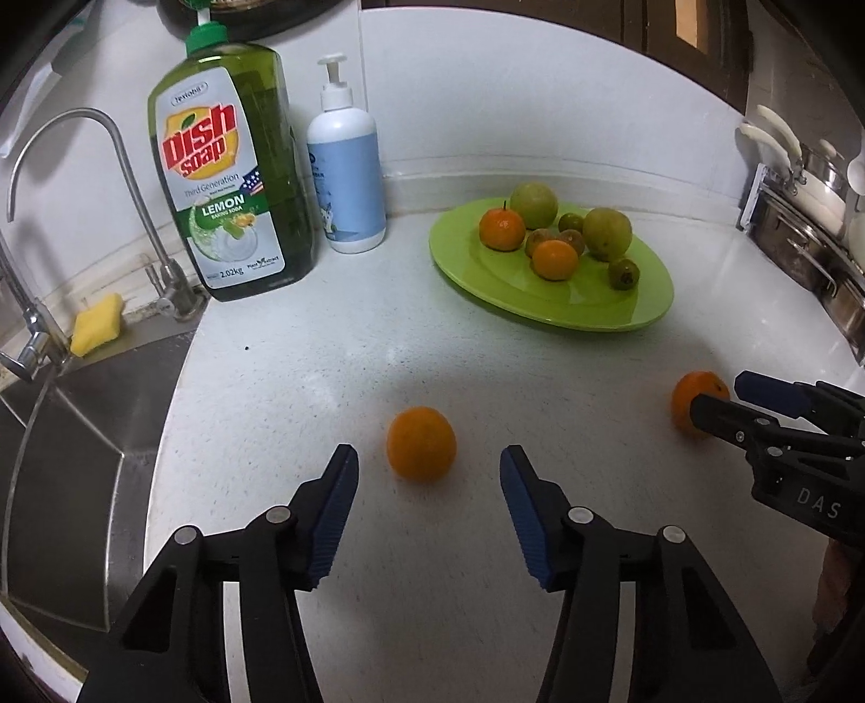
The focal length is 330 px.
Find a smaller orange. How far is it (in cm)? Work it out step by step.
Location: (422, 444)
Edge pixels: (421, 406), (421, 483)
Size in the image = 483 − 406 = 77 px
Actual size ≈ 3.5 cm
Distance = focal length × actual size / size in the image = 330 × 3.5 / 77 = 15.0 cm
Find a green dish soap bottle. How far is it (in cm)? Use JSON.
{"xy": [227, 179], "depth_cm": 17.8}
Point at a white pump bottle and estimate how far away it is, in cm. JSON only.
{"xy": [346, 179], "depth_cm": 23.6}
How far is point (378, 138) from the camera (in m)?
0.291
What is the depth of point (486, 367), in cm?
19.9
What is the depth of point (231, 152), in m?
0.165
